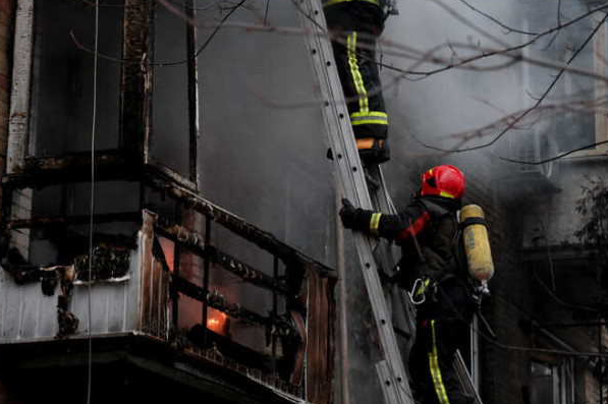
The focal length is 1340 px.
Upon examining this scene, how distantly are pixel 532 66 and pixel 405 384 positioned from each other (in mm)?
6789

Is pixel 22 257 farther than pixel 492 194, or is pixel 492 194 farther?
pixel 492 194

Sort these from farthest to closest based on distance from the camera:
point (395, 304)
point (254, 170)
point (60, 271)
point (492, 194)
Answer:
1. point (492, 194)
2. point (254, 170)
3. point (395, 304)
4. point (60, 271)

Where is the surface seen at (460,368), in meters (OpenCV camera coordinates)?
(0.98, 1.05, 8.44)

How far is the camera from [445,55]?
38.8ft

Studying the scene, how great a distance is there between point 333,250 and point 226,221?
2887 millimetres

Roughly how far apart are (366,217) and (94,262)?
1.59m

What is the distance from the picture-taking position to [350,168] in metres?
7.70

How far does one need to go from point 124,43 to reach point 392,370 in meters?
2.28

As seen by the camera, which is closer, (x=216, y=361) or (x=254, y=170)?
(x=216, y=361)

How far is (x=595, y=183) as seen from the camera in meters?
12.6

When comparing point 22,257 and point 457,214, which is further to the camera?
point 457,214

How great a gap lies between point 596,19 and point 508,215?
2.14 m

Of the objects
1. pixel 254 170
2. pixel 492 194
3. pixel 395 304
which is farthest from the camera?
pixel 492 194

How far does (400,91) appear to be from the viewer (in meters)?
12.0

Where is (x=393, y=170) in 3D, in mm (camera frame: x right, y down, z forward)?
(774, -272, 11595)

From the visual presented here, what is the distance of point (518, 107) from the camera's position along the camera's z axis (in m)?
13.5

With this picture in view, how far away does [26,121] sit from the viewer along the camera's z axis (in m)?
7.29

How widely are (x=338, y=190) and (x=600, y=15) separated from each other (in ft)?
21.4

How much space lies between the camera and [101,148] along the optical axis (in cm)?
761

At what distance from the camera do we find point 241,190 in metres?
9.51

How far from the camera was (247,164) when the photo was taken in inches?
379

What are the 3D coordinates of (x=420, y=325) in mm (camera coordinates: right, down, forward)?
(682, 724, 7906)
